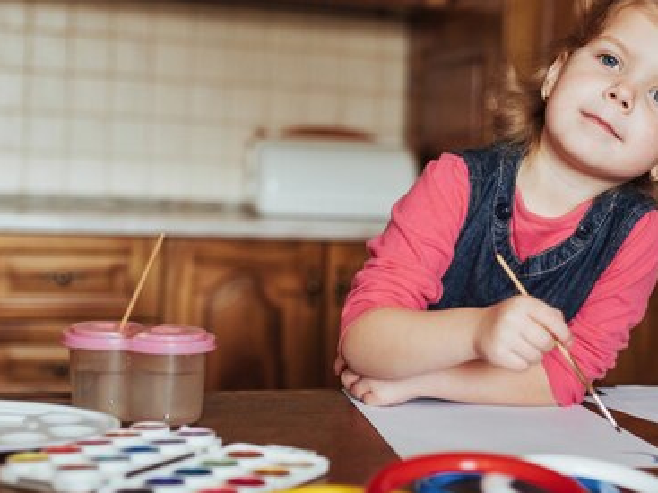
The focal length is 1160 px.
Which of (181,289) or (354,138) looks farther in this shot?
(354,138)

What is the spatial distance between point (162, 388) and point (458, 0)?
2149mm

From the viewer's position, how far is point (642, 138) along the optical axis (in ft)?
3.91

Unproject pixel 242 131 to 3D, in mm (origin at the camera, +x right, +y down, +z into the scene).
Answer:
(-229, -306, 3108)

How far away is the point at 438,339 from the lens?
1024 mm

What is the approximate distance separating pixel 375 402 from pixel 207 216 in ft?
5.74

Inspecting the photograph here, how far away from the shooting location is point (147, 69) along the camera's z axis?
9.96ft

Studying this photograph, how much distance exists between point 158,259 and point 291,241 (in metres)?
0.30

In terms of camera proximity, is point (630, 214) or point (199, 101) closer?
point (630, 214)

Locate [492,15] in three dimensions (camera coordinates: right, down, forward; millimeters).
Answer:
(379, -537, 2683)

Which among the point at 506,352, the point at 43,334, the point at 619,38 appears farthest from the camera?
the point at 43,334

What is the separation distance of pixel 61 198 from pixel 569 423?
2199mm

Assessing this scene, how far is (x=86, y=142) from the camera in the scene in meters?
3.01

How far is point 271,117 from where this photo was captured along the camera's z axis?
3.12m

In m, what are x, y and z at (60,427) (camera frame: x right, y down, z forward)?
(-0.19, 0.13, 0.85)

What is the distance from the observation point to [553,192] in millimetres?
1330

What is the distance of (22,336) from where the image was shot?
251 centimetres

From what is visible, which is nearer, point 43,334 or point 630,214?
point 630,214

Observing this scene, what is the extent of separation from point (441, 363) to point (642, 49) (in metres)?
0.42

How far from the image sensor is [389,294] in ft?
3.89

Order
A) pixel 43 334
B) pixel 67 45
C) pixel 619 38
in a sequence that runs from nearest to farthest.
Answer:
1. pixel 619 38
2. pixel 43 334
3. pixel 67 45

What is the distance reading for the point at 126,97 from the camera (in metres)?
3.03

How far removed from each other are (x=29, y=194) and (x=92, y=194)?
0.15m
